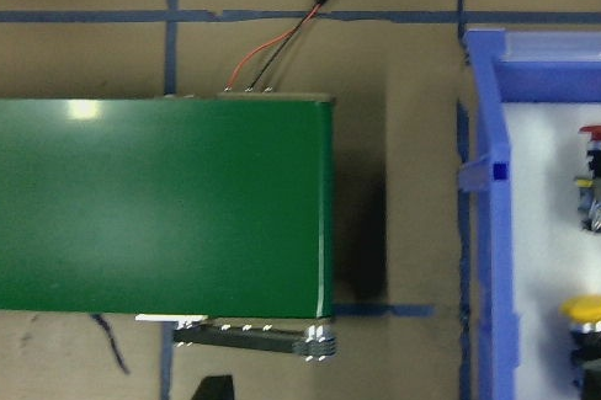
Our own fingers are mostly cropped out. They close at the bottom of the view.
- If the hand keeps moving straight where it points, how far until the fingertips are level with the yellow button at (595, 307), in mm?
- 233 mm
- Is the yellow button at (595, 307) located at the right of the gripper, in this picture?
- yes
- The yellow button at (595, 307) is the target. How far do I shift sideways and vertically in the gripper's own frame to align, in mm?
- right by 148 mm; down by 56 mm
